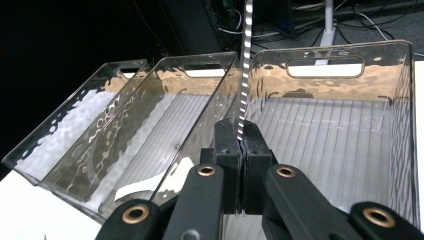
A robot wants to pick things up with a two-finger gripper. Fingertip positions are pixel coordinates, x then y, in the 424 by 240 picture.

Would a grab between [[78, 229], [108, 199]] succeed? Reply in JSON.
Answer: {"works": true}

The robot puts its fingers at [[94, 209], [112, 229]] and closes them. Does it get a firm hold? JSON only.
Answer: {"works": false, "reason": "too_narrow"}

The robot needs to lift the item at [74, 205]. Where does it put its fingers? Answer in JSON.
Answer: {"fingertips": [[90, 228], [105, 205]]}

